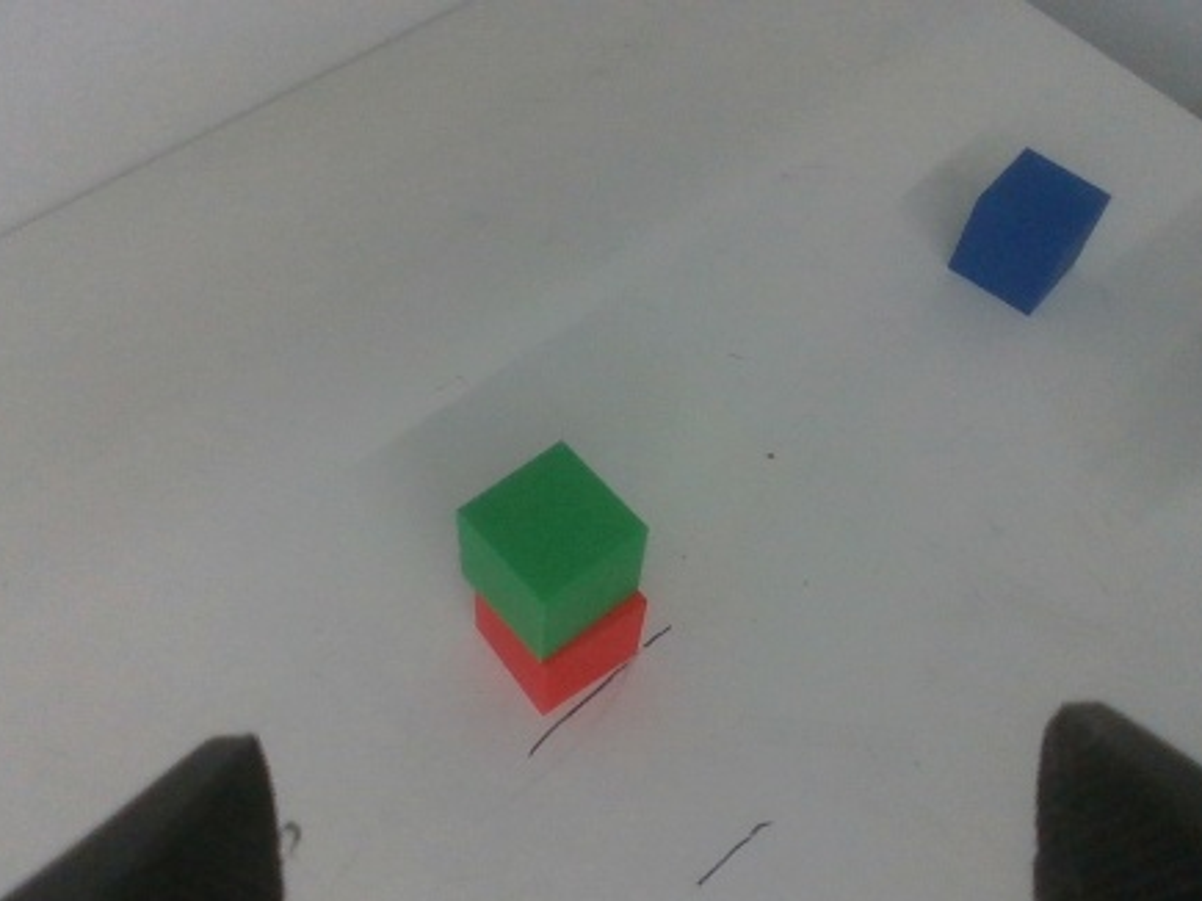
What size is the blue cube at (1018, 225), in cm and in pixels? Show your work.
Physical span: about 5.7 cm
Edges: (976, 200), (1076, 259)
Apparent span = sqrt((1076 - 976)^2 + (259 - 200)^2) = 116 px
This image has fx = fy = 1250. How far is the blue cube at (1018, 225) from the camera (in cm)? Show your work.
Distance = focal length * physical span / apparent span = 1250 * 5.7 / 116 = 61.4 cm
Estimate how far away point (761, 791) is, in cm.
50.6
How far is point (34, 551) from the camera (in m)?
0.550
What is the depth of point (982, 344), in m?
0.636
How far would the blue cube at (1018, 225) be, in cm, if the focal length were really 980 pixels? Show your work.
Distance = focal length * physical span / apparent span = 980 * 5.7 / 116 = 48.2 cm
